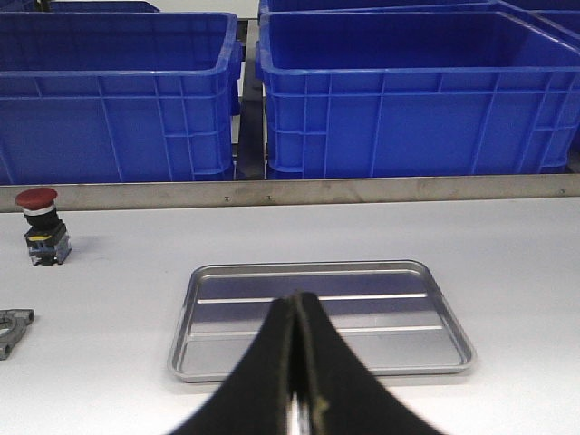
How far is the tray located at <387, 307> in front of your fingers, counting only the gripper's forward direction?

roughly 254 millimetres

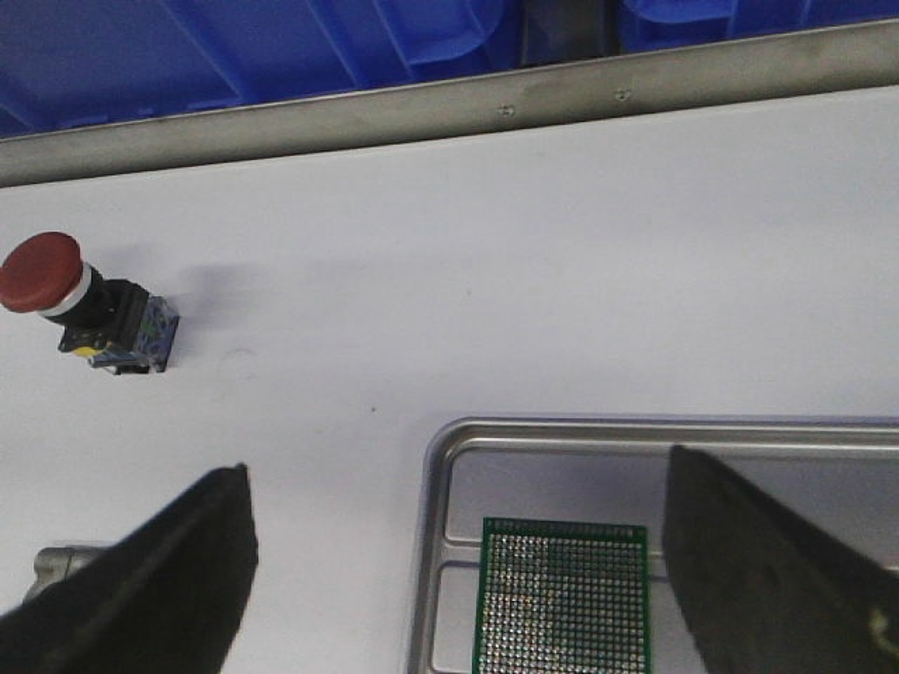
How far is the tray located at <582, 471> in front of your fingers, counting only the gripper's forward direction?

roughly 131 millimetres

